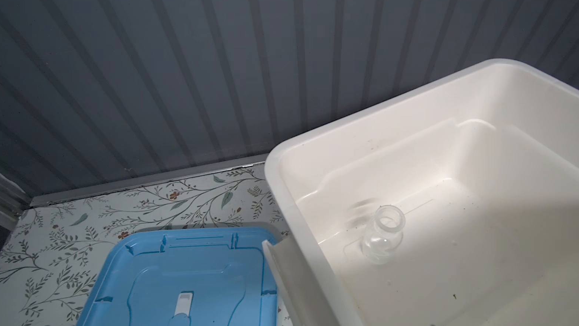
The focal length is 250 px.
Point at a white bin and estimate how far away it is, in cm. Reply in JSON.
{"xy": [519, 173], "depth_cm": 31.8}
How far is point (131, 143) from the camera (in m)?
0.432
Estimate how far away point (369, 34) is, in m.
0.374
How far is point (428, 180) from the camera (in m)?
0.395
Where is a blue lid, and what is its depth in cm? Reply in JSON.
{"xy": [190, 281], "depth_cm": 34.1}
